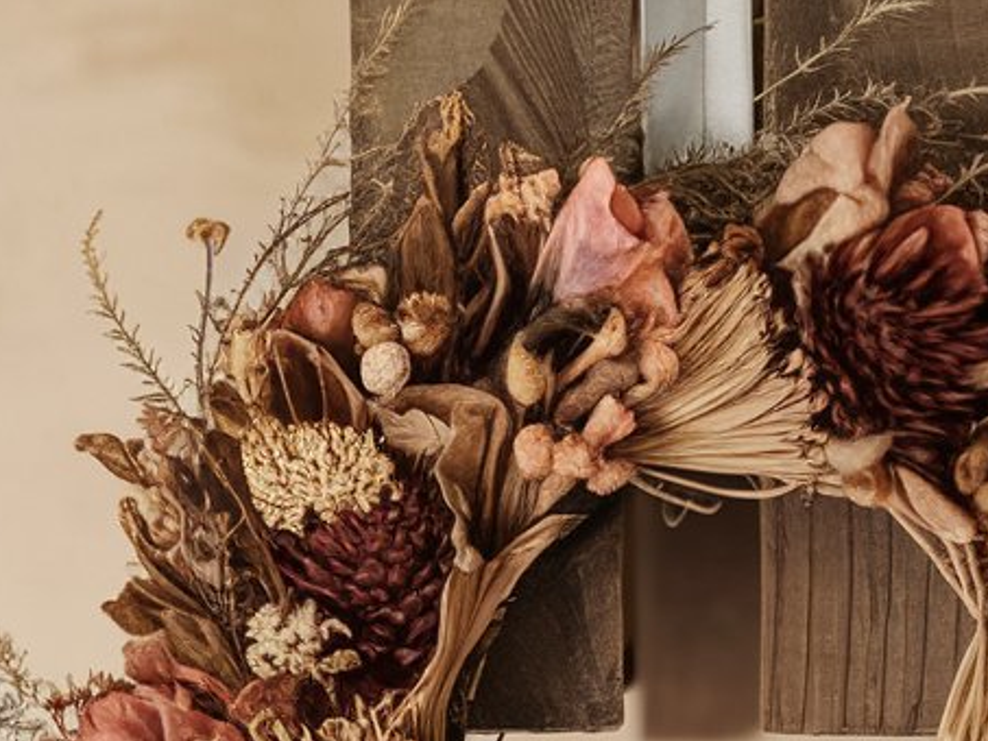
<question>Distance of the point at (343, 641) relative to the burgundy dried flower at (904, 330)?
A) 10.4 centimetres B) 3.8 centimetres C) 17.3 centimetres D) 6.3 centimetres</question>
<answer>C) 17.3 centimetres</answer>
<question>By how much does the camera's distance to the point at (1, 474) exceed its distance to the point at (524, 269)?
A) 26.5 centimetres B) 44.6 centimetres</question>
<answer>A) 26.5 centimetres</answer>
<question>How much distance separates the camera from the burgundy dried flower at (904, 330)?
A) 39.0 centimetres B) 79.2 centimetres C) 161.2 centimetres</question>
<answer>B) 79.2 centimetres</answer>
